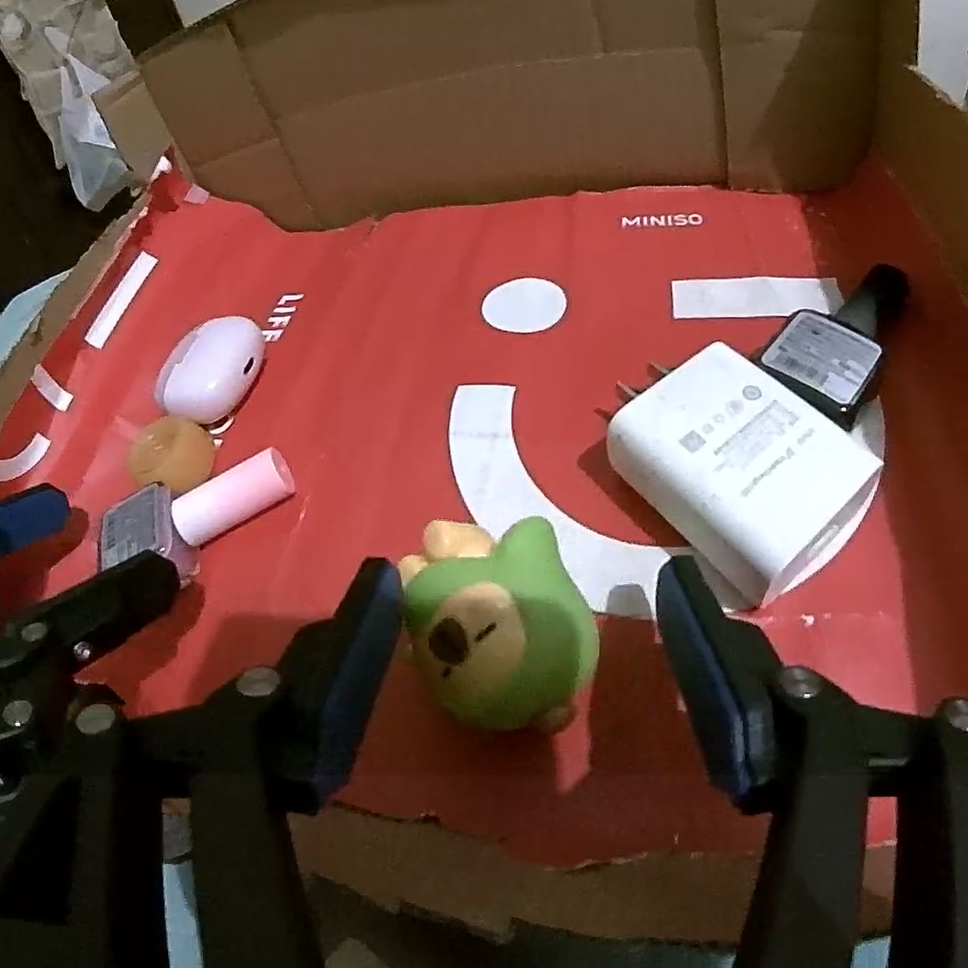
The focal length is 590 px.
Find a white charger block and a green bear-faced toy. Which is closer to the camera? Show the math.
White charger block: at (734, 458), depth ≈ 13.1 cm
Green bear-faced toy: at (506, 635), depth ≈ 10.7 cm
Compare the depths: 10.7 < 13.1
Closer to the camera: green bear-faced toy
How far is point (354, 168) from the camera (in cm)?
26.4
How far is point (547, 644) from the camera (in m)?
0.107
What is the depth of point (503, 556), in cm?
11.7
